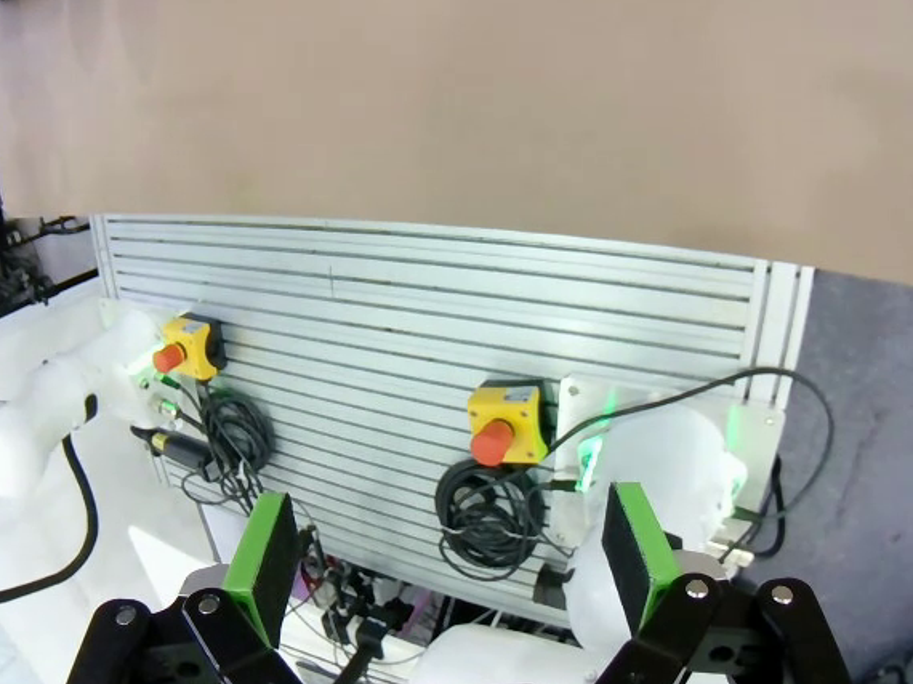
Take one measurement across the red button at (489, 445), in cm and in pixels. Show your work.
Real span ≈ 4.6 cm
Endpoints: (481, 462), (502, 422)
Span in the image = sqrt((502 - 481)^2 + (462 - 422)^2) = 45 px
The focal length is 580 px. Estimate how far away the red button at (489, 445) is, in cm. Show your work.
Distance = focal length * real span / span in the image = 580 * 4.6 / 45 = 59.3 cm
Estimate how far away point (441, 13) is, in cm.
38.4
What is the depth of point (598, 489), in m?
0.523
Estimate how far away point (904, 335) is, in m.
1.037
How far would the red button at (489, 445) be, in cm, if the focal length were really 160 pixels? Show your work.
Distance = focal length * real span / span in the image = 160 * 4.6 / 45 = 16.4 cm
